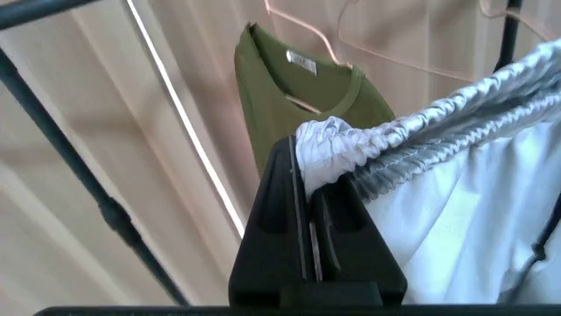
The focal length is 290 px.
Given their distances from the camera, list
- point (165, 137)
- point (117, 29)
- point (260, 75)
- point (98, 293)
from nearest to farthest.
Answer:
1. point (260, 75)
2. point (117, 29)
3. point (165, 137)
4. point (98, 293)

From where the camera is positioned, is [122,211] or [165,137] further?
[165,137]

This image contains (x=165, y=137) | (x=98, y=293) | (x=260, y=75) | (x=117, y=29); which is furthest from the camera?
(x=98, y=293)

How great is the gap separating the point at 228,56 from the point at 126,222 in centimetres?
38.5

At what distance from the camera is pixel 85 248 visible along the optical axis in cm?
78.1

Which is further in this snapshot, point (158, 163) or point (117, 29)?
point (158, 163)

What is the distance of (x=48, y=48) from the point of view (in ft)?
1.819

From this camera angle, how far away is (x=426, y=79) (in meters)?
0.745

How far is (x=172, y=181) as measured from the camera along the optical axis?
79.1 centimetres

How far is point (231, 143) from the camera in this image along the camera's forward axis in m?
0.711

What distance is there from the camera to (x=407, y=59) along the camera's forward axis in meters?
0.708

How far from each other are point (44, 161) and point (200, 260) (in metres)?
0.525

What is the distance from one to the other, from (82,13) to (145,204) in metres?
0.462

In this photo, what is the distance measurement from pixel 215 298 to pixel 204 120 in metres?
0.723

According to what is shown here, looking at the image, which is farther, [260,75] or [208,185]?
[208,185]

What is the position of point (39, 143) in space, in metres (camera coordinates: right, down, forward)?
(-0.525, -0.033, 0.639)

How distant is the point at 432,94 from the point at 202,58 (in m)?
0.611

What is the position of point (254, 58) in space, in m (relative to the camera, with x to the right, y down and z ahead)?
(-0.029, -0.146, 0.418)

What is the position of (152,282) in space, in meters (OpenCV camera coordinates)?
(-0.404, 0.411, 0.946)

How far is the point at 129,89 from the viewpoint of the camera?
0.628 meters

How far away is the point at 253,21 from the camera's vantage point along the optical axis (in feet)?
1.955

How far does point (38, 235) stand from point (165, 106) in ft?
1.768

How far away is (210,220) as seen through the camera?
854 millimetres
